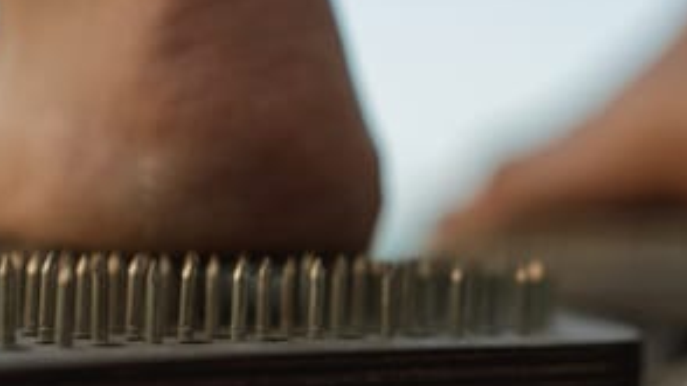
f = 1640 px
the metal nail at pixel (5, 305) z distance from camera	24.9cm
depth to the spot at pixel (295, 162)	29.1cm
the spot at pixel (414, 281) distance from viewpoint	28.7cm
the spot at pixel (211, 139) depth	28.9cm
